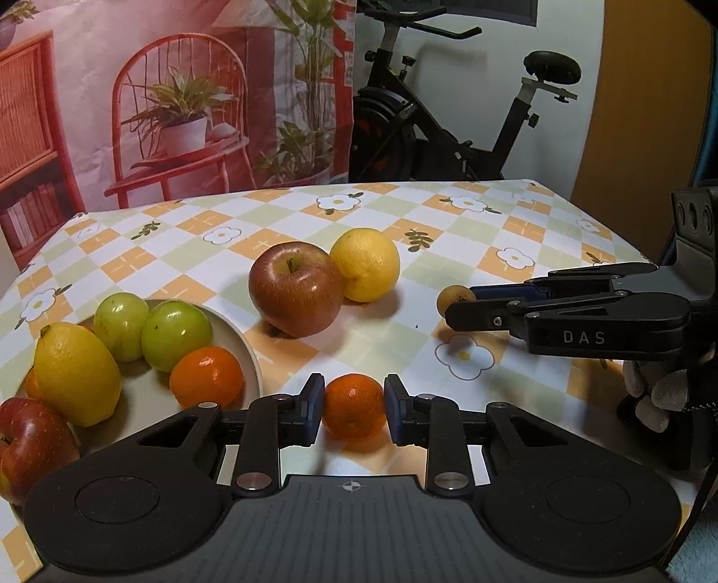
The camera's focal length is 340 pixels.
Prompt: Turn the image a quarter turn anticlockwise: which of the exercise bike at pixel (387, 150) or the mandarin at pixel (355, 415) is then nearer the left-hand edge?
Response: The exercise bike

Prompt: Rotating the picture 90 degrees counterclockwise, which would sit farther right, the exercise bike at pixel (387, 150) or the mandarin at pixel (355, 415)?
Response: The mandarin

